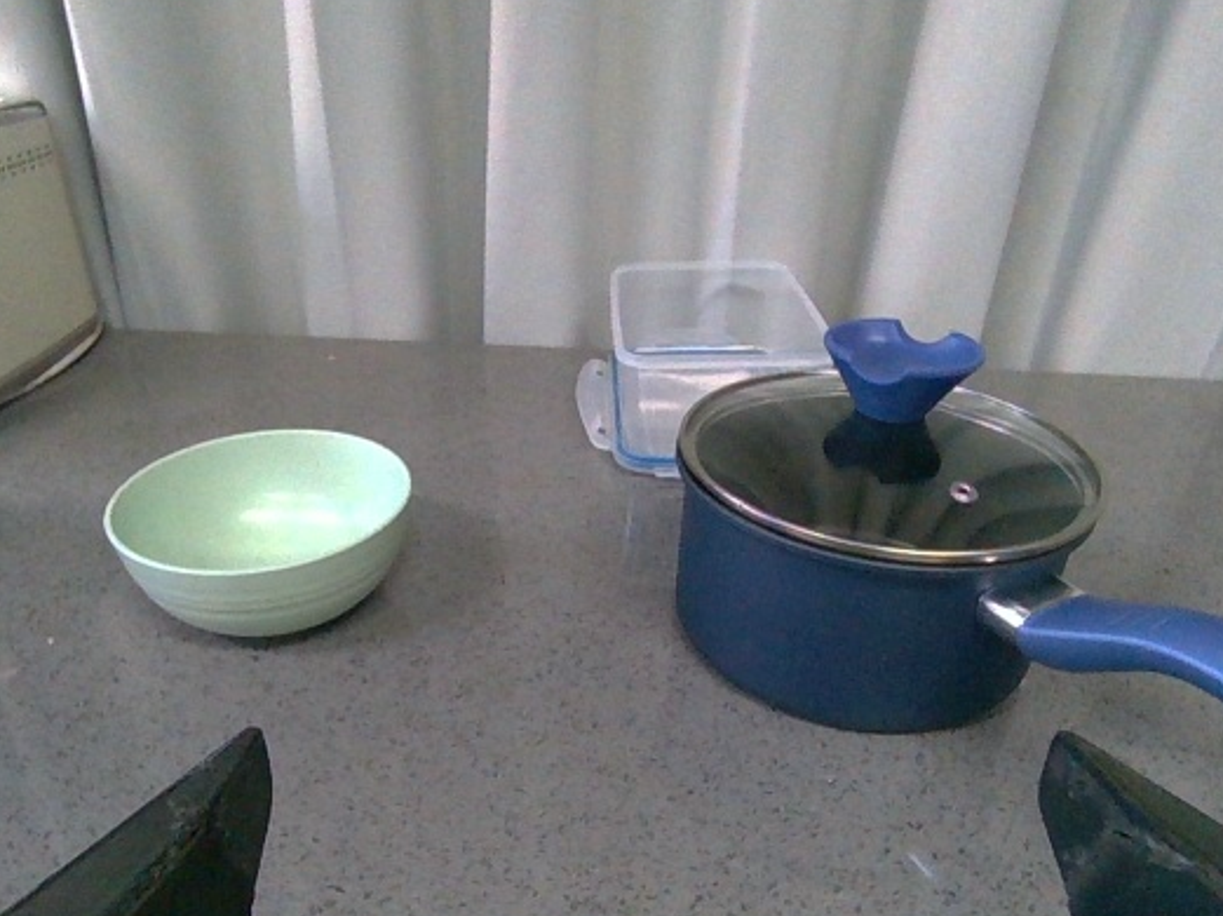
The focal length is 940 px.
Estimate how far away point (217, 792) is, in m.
0.086
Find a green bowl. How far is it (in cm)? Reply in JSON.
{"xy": [261, 534], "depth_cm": 48.3}
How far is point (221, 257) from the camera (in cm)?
77.3
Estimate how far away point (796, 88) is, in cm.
65.3
